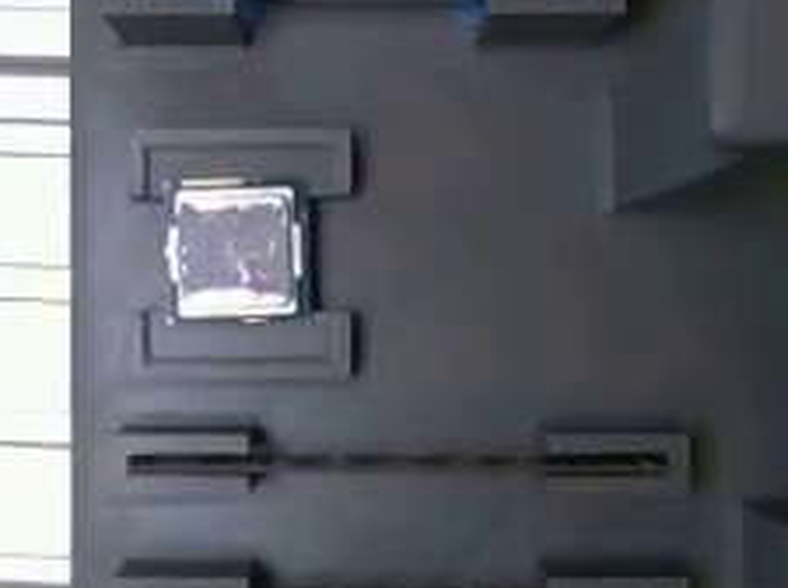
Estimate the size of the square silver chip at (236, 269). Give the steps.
Physical size ~ 3.5 cm
Endpoints: (236, 183), (236, 320)
Apparent size = 320 - 183 = 137 px
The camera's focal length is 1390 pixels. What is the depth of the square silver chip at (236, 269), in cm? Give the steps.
Distance = focal length * physical size / apparent size = 1390 * 3.5 / 137 = 35.5 cm
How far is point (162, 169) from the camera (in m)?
0.357
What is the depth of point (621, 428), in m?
0.362
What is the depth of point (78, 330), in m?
0.367
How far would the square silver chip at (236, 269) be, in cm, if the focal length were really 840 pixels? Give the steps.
Distance = focal length * physical size / apparent size = 840 * 3.5 / 137 = 21.5 cm
